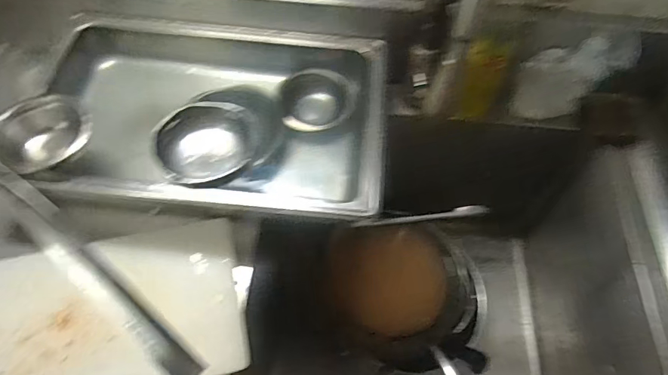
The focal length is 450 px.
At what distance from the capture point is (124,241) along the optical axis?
2.445ft

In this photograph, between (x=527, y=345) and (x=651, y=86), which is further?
(x=527, y=345)

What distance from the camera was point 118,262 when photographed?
71.1 cm

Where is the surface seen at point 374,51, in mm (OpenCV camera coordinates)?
(71, -241, 806)

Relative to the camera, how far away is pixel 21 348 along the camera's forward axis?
1.961 ft

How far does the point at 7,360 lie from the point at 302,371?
0.50 meters

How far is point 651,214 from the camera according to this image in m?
0.75

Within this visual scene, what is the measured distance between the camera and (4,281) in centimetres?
63.5

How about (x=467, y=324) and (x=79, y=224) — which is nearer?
(x=79, y=224)

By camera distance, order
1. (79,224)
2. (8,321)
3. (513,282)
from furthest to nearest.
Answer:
(513,282)
(79,224)
(8,321)

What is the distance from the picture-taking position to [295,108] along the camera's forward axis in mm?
794

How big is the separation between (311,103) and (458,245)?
1.516ft

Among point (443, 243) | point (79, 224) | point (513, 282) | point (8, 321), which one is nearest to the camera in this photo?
point (8, 321)

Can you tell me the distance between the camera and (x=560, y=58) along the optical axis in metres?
0.76

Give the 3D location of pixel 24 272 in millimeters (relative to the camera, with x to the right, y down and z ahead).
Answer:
(-432, 119, 635)

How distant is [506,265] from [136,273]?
0.86m

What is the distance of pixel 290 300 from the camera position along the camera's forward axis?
0.94m

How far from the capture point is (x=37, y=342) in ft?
1.97

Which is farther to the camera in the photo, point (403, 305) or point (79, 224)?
point (403, 305)

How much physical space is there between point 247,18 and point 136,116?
27.7 cm

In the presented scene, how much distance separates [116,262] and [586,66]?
0.81m

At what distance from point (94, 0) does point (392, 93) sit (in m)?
0.57

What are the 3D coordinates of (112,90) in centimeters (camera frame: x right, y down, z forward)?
(-40.7, -17.7, 83.5)
